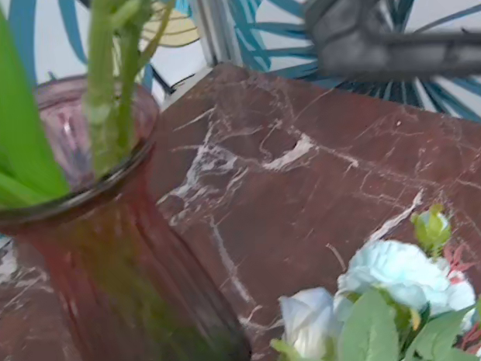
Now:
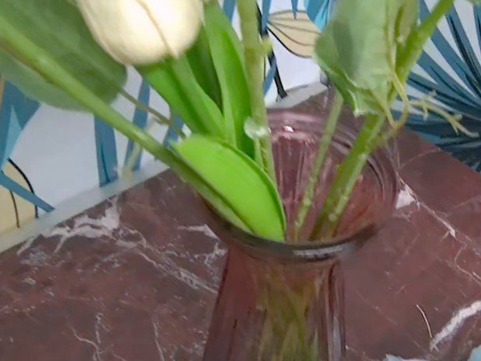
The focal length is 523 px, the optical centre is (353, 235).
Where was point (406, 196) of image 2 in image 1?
[304, 145]
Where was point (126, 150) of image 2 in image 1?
hidden
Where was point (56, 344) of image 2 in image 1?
out of view
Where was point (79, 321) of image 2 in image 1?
out of view
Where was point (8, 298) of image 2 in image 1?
out of view
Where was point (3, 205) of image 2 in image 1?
out of view
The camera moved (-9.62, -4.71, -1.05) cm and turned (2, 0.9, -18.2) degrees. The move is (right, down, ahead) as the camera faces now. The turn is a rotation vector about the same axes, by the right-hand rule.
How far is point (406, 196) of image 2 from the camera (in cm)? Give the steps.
Match in image 1: (304, 145)
Lens distortion: small, but non-square pixels can throw off triangulation
Estimated depth ~ 59.7 cm
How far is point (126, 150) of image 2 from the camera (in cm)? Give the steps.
Match in image 1: hidden, so can't triangulate
Estimated depth ~ 55.5 cm
